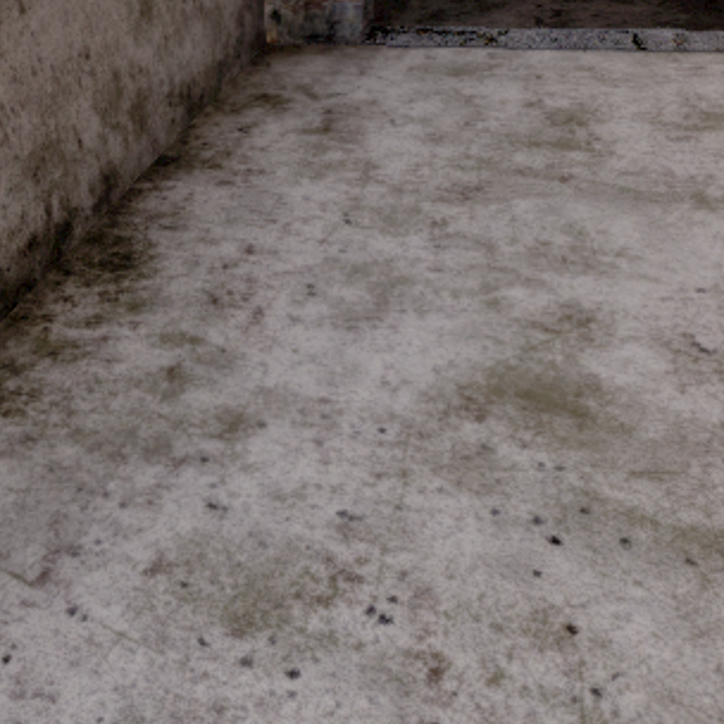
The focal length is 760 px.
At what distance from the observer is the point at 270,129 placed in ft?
10.8

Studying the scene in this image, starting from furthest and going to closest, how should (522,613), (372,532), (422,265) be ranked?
(422,265)
(372,532)
(522,613)

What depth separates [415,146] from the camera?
3149 millimetres

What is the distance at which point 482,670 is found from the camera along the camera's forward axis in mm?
1398

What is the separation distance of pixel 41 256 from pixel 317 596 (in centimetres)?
150

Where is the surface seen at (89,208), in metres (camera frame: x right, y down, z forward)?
(-0.97, -0.54, 2.59)

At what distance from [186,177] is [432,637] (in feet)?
6.89

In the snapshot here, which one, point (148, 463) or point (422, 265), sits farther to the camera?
point (422, 265)

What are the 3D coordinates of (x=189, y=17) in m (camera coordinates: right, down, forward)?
(-0.74, -1.44, 3.19)

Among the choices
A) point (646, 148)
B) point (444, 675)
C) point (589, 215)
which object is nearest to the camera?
point (444, 675)

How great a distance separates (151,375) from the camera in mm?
1993

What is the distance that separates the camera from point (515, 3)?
4611mm

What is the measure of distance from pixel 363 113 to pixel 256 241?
1150 mm

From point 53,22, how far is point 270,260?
0.98 metres

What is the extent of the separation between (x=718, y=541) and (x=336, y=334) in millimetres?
1011

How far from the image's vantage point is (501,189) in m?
2.86

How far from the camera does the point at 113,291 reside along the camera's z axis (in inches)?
90.7

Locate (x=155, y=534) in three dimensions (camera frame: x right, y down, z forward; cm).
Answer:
(-45, 37, 158)

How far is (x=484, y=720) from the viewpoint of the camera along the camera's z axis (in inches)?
52.2

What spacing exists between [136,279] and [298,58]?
2129 millimetres

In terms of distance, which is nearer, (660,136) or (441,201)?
(441,201)

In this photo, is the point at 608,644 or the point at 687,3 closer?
the point at 608,644

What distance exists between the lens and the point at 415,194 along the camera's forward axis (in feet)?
9.29
